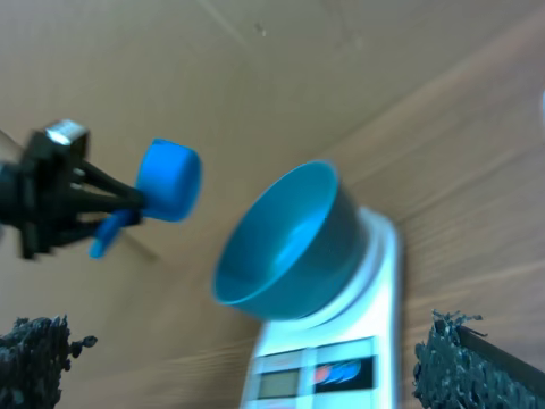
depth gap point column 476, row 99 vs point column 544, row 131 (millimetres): 103
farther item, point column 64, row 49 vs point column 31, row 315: point column 31, row 315
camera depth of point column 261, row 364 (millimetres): 364
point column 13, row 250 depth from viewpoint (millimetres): 868
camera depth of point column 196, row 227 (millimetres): 925
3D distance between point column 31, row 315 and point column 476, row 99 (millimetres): 1004
